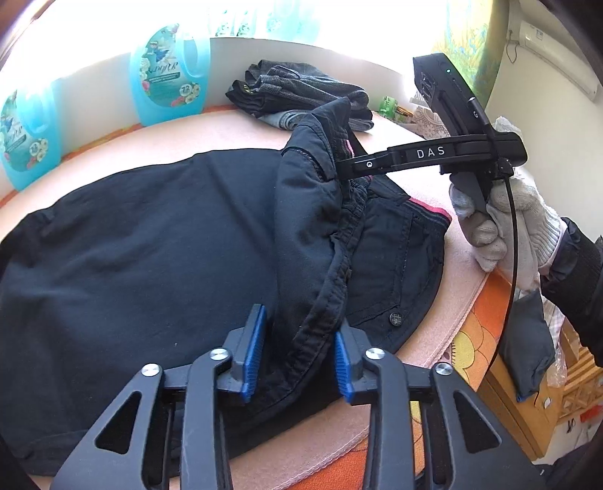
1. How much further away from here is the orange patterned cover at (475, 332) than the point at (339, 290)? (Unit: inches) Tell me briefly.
About 0.8 in.
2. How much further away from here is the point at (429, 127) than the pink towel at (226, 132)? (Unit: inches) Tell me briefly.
About 15.8 in.
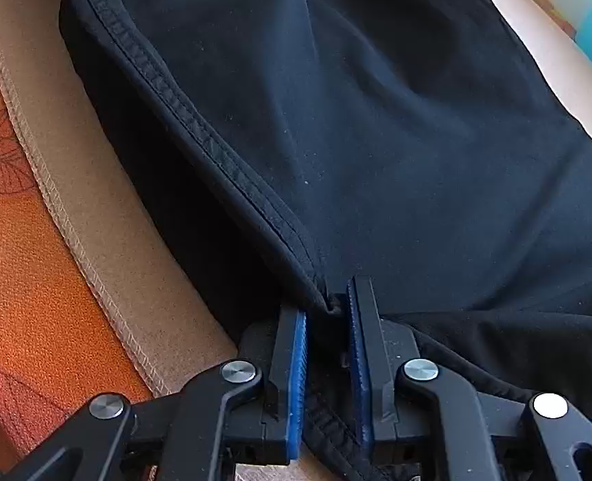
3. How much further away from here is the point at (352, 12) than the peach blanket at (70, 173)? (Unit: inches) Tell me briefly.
About 3.2 in.
